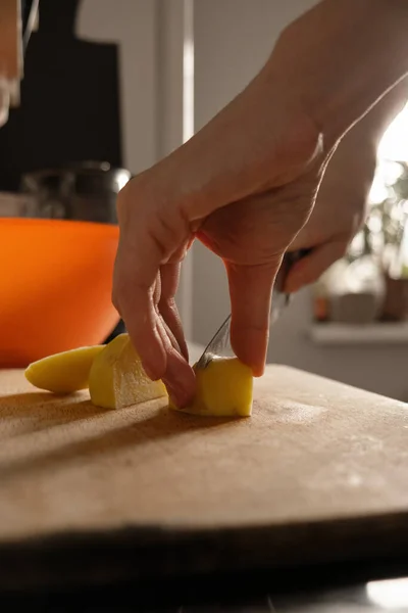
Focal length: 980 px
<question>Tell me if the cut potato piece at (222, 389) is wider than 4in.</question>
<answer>no</answer>
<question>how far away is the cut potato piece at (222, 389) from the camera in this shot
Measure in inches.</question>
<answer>19.3in</answer>
